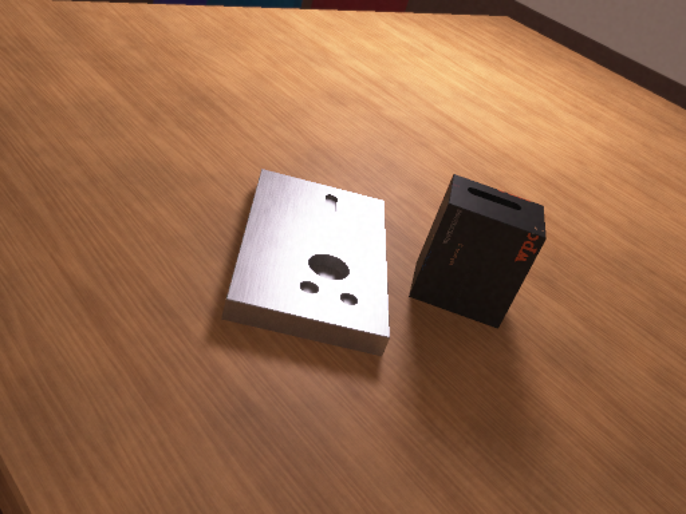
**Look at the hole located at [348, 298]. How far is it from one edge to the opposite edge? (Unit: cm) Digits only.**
1.2

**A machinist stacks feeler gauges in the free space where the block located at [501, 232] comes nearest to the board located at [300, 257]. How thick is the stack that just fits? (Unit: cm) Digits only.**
1.9

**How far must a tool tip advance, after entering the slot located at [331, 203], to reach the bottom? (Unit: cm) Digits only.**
0.4

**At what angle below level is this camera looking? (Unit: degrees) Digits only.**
33

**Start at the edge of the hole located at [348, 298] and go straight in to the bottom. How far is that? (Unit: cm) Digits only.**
0.4

